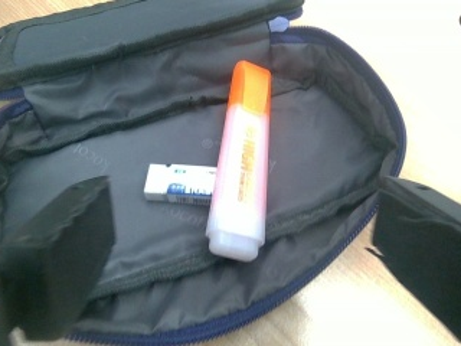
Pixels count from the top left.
Do you know how wide the orange-capped pink highlighter is?
A) 47 mm B) 23 mm C) 94 mm D) 190 mm
B
The orange-capped pink highlighter at x=235, y=219 is how far from the small white eraser at x=179, y=183?
A) 40 mm B) 70 mm C) 125 mm
A
Is the orange-capped pink highlighter nearer to the camera than the orange cap, or the other way round?
A) the orange-capped pink highlighter B) the orange cap
A
How far from the camera would you say the small white eraser is?
A) 344 mm B) 158 mm
B
